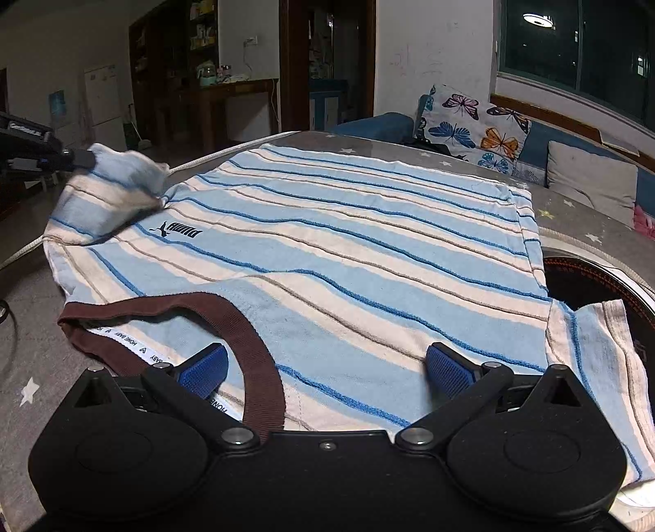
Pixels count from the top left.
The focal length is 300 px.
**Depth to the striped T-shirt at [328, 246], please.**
Approximately 9.1 in.

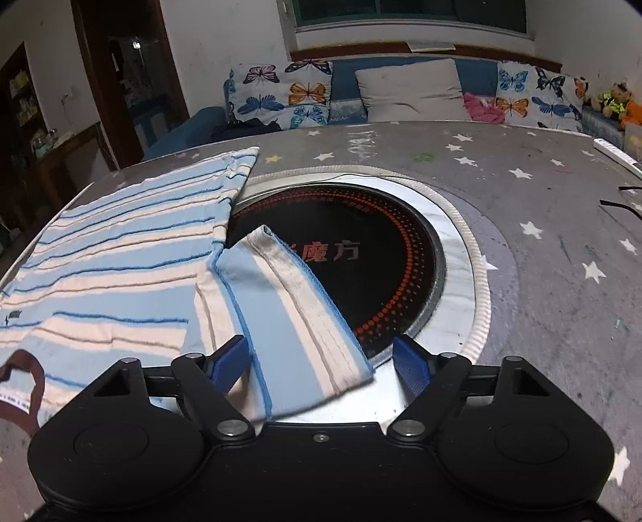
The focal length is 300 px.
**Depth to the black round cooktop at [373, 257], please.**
Approximately 8.7 in.

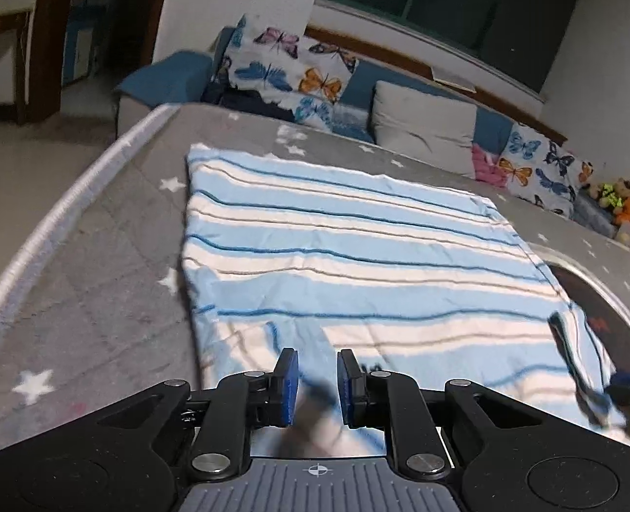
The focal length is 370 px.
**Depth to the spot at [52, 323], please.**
Approximately 6.6 in.

